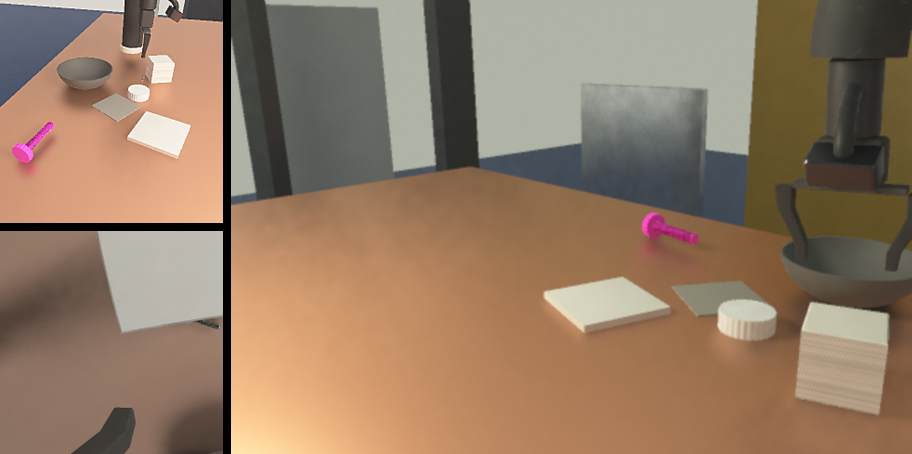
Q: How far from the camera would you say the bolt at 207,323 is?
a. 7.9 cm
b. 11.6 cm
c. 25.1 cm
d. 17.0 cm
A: d
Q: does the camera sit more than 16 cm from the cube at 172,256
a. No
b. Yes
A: a
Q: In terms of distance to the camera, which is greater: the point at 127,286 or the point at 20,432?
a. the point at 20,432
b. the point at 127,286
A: a
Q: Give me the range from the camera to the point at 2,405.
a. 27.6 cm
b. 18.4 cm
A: a
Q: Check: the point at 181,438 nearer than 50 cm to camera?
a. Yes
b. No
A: a
